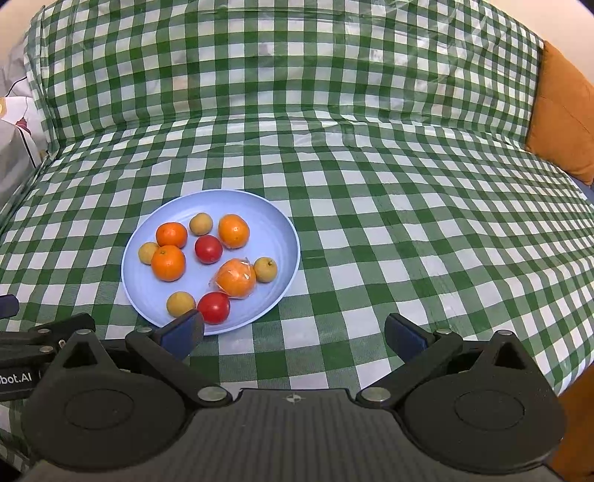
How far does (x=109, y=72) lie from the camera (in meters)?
0.406

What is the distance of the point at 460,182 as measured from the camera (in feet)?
1.486

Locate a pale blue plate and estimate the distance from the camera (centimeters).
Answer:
[275,230], 32.6 centimeters

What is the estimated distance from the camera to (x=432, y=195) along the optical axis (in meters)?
0.404

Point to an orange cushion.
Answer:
(564,122)

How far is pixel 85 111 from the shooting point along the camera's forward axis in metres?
0.439

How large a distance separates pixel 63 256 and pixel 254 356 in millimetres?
305

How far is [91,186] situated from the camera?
37.8cm

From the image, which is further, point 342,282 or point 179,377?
point 342,282

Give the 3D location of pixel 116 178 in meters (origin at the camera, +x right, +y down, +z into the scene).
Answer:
(-0.304, -0.118, 0.388)

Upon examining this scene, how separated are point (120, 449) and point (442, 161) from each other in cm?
61.3

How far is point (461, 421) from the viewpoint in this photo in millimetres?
42

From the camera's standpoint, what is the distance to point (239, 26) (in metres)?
0.422

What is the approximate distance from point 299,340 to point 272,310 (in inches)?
1.62

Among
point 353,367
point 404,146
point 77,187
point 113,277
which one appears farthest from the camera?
point 404,146

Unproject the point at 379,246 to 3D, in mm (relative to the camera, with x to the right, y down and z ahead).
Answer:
(106, -3, 338)

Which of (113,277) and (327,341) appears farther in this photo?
(113,277)

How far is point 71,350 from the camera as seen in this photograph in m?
0.060

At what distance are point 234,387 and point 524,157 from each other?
90.7 centimetres
